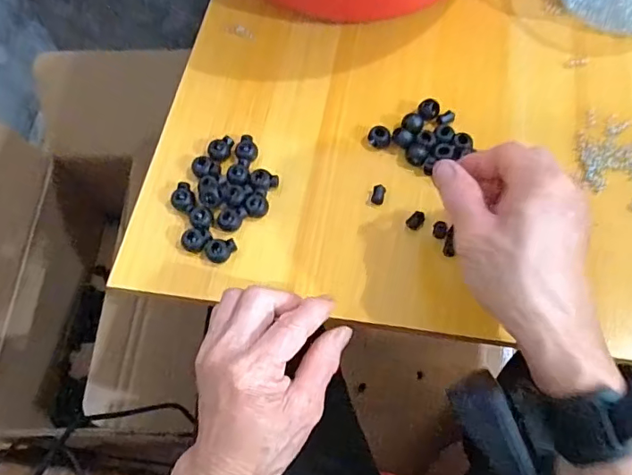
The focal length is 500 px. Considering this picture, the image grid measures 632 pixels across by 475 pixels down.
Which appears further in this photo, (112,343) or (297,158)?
(112,343)

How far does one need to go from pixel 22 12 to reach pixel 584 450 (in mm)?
1129

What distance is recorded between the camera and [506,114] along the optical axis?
0.41 m

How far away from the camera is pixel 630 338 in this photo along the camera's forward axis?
323mm

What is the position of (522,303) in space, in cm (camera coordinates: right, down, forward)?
(10.6, 3.4, 24.7)

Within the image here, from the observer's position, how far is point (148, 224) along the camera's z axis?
39.1 centimetres

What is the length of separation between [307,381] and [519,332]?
0.12 m

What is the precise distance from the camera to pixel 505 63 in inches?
17.33

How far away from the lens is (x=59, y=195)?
2.673ft

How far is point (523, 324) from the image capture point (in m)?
0.25

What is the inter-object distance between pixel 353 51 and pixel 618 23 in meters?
0.24

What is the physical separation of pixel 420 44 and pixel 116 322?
468 millimetres

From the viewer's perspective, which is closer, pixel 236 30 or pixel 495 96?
pixel 495 96

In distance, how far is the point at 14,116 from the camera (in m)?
1.01

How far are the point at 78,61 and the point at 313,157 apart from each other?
0.54 metres

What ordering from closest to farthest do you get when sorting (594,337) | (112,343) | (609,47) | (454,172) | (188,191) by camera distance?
(594,337) → (454,172) → (188,191) → (609,47) → (112,343)

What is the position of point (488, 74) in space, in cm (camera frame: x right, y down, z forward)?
(15.3, -14.4, 43.7)

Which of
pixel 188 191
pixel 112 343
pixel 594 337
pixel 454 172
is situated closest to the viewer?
pixel 594 337

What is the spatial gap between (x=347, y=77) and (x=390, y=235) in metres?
0.16

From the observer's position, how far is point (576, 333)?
0.792 feet

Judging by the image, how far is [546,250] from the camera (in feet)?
0.82

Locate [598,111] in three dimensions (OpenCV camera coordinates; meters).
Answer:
(0.235, -0.105, 0.402)

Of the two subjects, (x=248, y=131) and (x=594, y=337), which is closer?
(x=594, y=337)
